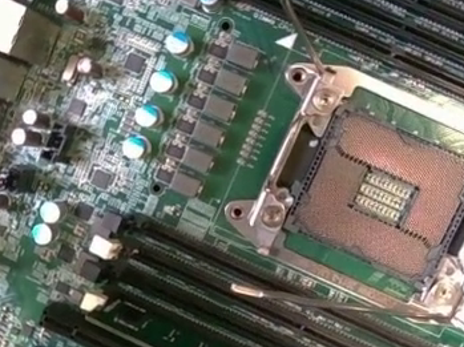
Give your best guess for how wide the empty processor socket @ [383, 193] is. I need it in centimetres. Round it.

6 cm

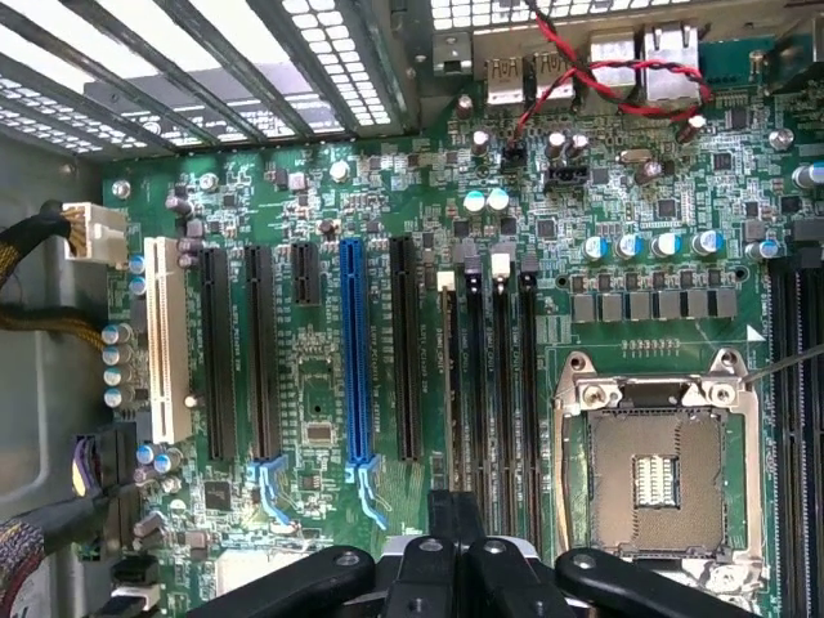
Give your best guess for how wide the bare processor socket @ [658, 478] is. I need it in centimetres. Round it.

5 cm

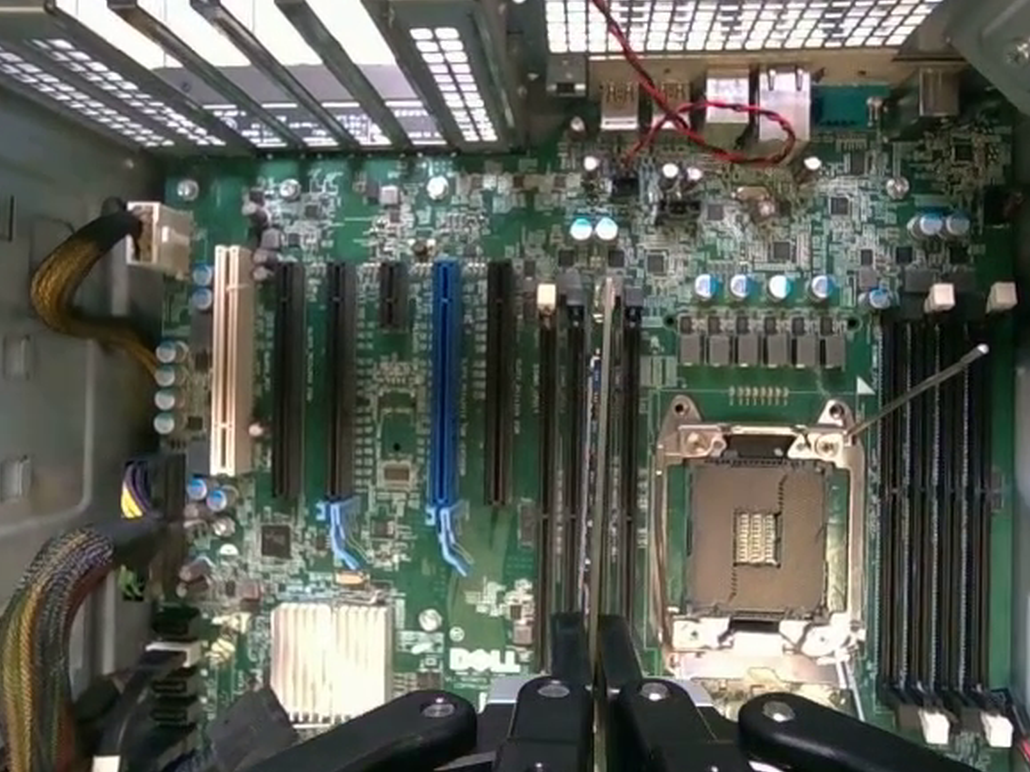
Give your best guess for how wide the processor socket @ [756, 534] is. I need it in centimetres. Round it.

8 cm

